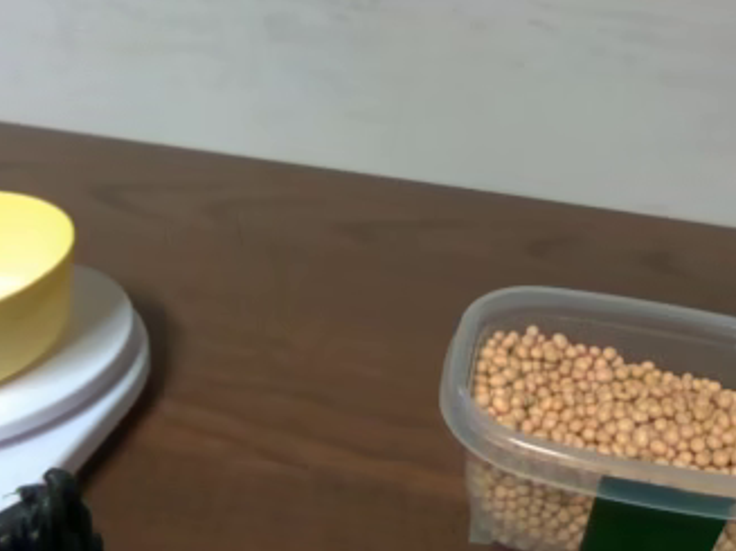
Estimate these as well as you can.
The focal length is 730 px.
Is the spot at x=372, y=378 nearer the camera than the spot at x=21, y=448, or is it the reverse?
Answer:
That would be the spot at x=21, y=448.
Which of the two, the spot at x=282, y=403 or the spot at x=480, y=495, is further from the camera?
Answer:
The spot at x=282, y=403 sits farther back.
Next: the spot at x=554, y=446 or the spot at x=192, y=84, which is closer to the camera?
Answer:
That would be the spot at x=554, y=446.
